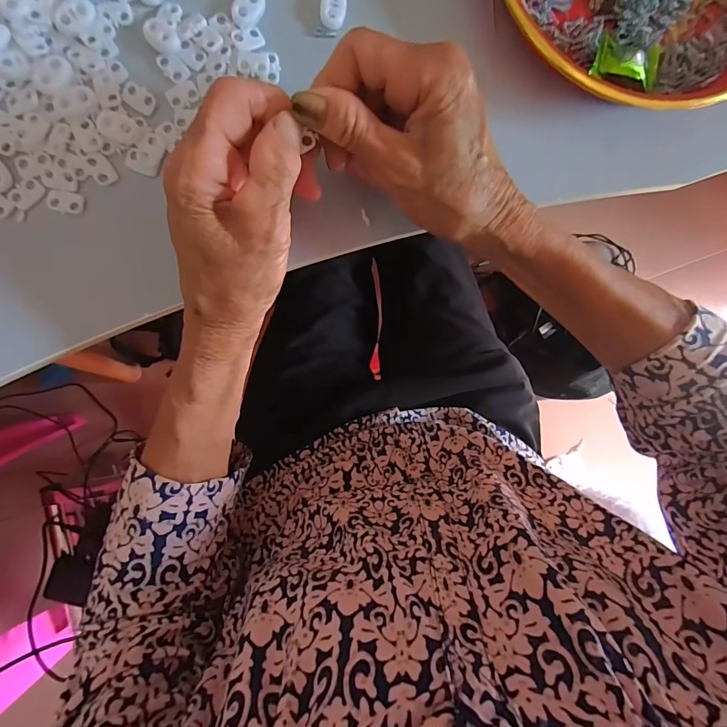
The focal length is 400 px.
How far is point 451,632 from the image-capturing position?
7.03 inches

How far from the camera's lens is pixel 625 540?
244 mm

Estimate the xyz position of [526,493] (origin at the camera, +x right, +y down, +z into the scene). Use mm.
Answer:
(121, 96, 300)

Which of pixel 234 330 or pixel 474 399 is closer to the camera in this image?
pixel 234 330

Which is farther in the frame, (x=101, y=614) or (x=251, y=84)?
(x=101, y=614)

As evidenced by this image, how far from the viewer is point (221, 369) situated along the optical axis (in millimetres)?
222

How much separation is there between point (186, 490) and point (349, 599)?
0.366 ft

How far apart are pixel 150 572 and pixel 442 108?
0.29m

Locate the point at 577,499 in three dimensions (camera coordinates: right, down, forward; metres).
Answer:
(0.153, 0.096, 0.288)

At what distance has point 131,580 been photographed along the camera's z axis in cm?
24.6

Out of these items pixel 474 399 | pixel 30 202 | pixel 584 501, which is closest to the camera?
pixel 30 202

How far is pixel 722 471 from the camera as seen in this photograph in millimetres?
232

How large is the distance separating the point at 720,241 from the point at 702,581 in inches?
53.28

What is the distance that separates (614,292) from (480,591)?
0.559 ft

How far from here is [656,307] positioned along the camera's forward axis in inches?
8.43

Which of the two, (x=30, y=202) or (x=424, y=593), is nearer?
(x=424, y=593)

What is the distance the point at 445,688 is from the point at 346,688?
0.04m

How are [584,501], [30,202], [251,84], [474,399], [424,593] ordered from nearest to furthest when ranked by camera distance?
[251,84]
[424,593]
[30,202]
[584,501]
[474,399]

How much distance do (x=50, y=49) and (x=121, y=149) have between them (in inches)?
2.37

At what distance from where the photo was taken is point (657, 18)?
0.24m

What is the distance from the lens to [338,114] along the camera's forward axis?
17.6cm

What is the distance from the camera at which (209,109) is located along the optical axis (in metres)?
0.17

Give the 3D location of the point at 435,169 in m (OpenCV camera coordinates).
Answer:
(0.033, -0.090, 0.180)
